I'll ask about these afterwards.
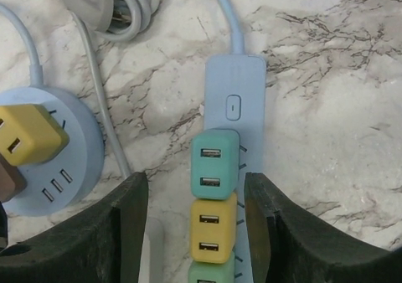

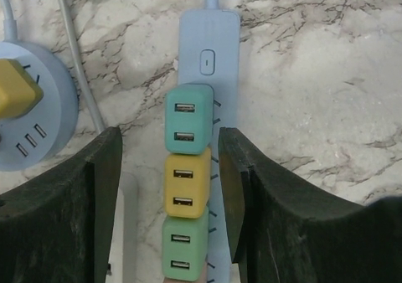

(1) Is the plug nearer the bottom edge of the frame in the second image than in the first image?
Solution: no
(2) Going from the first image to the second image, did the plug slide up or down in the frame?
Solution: up
